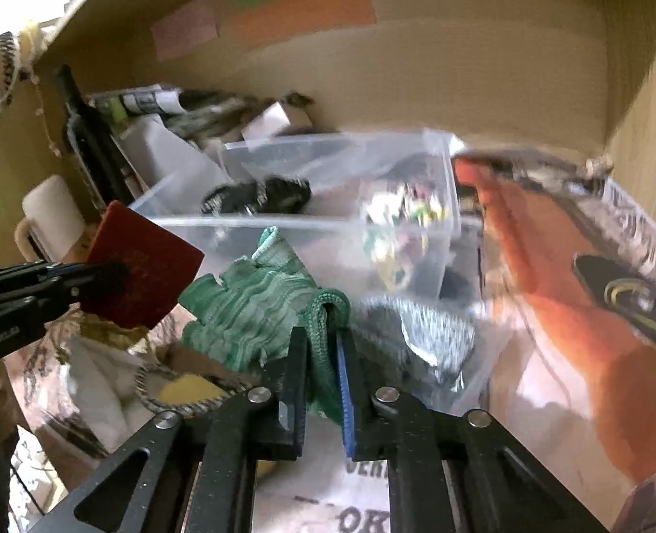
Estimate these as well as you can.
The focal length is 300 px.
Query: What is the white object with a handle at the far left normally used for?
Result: Holding drinks
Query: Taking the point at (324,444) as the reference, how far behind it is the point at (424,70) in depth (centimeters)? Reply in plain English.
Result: The depth offset of the point at (424,70) relative to the point at (324,444) is 16.8 cm.
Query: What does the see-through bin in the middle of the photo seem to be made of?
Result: It seems to be made of clear plastic.
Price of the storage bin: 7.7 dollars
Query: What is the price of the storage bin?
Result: 7.7 dollars
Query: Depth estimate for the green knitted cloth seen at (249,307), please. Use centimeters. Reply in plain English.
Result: From the lens, the green knitted cloth seen at (249,307) is about 13.4 cm away.
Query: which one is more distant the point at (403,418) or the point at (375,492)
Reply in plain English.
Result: In this photo, of the point at (403,418) and the point at (375,492), the more distant one is the point at (375,492).
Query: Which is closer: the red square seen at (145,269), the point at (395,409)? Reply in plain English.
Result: Looking at the red square seen at (145,269) and the point at (395,409), what sits nearer the lens is the point at (395,409).
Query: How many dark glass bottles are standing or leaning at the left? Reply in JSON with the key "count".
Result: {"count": 1}
